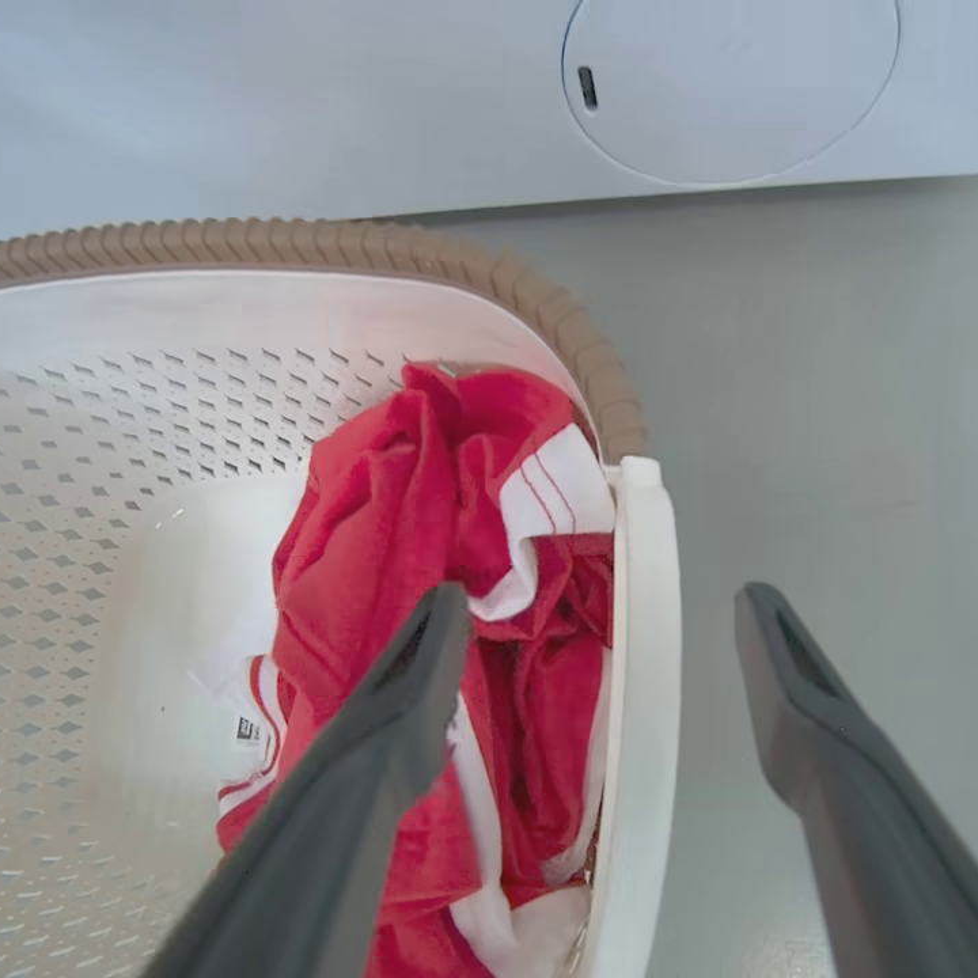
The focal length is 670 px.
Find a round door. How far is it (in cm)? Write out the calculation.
Position in the image: (734, 83)
Edges: (569, 92), (880, 92)
Apparent size = 880 - 569 = 311 px
Physical size ≈ 9.9 cm
Distance = focal length × physical size / apparent size = 670 × 9.9 / 311 = 21.3 cm
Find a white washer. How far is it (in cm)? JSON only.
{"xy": [333, 95], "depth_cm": 22.6}
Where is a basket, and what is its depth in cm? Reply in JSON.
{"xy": [60, 408], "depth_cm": 25.0}
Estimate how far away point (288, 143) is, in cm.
25.2
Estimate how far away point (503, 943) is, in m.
0.173
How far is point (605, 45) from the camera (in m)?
0.198
